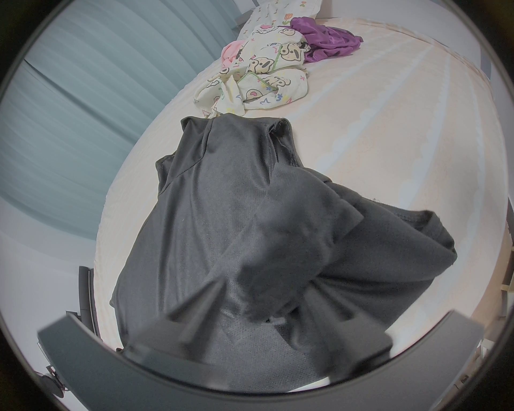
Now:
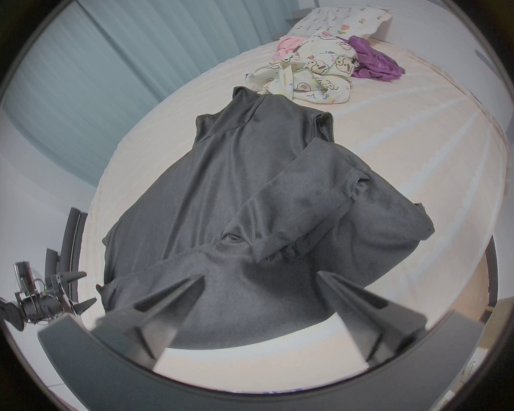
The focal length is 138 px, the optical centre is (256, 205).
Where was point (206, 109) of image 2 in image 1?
[168, 147]
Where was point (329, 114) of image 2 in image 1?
[284, 120]
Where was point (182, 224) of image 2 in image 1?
[166, 288]
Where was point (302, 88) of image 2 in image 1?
[253, 96]
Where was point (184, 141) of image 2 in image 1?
[152, 191]
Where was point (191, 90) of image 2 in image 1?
[156, 127]
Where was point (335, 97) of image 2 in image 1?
[290, 94]
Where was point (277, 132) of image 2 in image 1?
[232, 160]
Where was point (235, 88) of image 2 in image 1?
[182, 120]
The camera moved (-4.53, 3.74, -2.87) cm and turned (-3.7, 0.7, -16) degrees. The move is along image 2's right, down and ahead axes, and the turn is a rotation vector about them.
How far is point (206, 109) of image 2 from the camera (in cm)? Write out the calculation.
Match in image 1: (168, 147)
Lens distortion: too large to triangulate
Depth by eye ≈ 33.7 cm
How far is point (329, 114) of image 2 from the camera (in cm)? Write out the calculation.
Match in image 1: (284, 120)
Lens distortion: too large to triangulate
Depth by eye ≈ 15.5 cm
